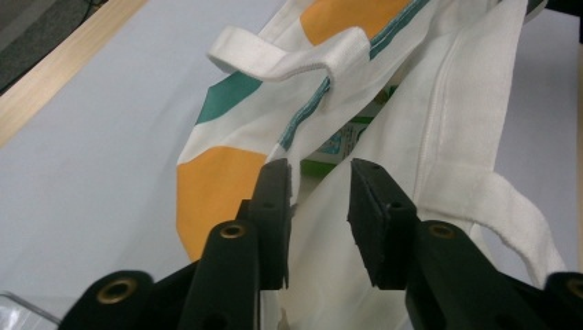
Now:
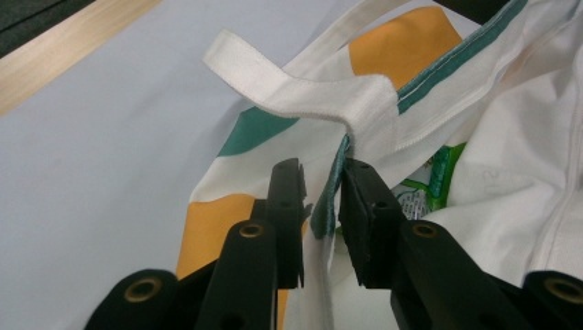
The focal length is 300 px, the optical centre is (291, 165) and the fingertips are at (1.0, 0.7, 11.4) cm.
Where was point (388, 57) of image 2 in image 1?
[336, 21]
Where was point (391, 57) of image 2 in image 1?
[339, 20]
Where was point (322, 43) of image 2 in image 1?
[281, 17]
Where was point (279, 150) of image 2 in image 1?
[247, 111]
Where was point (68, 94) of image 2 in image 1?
[66, 106]
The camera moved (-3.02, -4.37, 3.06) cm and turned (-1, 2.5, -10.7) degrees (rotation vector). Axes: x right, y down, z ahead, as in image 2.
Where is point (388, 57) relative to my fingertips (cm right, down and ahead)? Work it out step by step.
Same point in image 1: (336, 21)
Lens distortion: small
Corrected for the turn = (336, 21) rotated by (1, -2.5, 10.7) degrees = (349, 25)
Shift in x = 349 − 388 = -39 px
Pixels from centre = 349 − 291 = 58 px
Depth = (focal length × move right − pixels from centre × move ahead) ÷ shift = (300 × (-3.02) − 58 × 3.06) ÷ (-39) = (-906 − 177.48) ÷ (-39) = -1083.48 ÷ (-39) = 27.8 cm
Right of the camera = (x − centre x) × depth ÷ focal length = (388 − 291) × 27.8 ÷ 300 = 9.0 cm
Down from the camera = (y − centre y) × depth ÷ focal length = (57 − 165) × 27.8 ÷ 300 = -10.0 cm
From the fingertips = (right, down, depth) − fingertips = (9.0, -10.0, 27.8) − (1.0, 0.7, 11.4) = (8.0, -10.7, 16.4) cm
Between the fingers? no
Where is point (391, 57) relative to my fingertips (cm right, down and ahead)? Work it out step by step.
Same point in image 1: (339, 20)
Lens distortion: small
Corrected for the turn = (339, 20) rotated by (1, -2.5, 10.7) degrees = (353, 25)
Shift in x = 353 − 391 = -38 px
Pixels from centre = 353 − 291 = 62 px
Depth = (focal length × move right − pixels from centre × move ahead) ÷ shift = (300 × (-3.02) − 62 × 3.06) ÷ (-38) = (-906 − 189.72) ÷ (-38) = -1095.72 ÷ (-38) = 28.8 cm
Right of the camera = (x − centre x) × depth ÷ focal length = (391 − 291) × 28.8 ÷ 300 = 9.6 cm
Down from the camera = (y − centre y) × depth ÷ focal length = (57 − 165) × 28.8 ÷ 300 = -10.4 cm
From the fingertips = (right, down, depth) − fingertips = (9.6, -10.4, 28.8) − (1.0, 0.7, 11.4) = (8.6, -11.1, 17.4) cm
Between the fingers? no
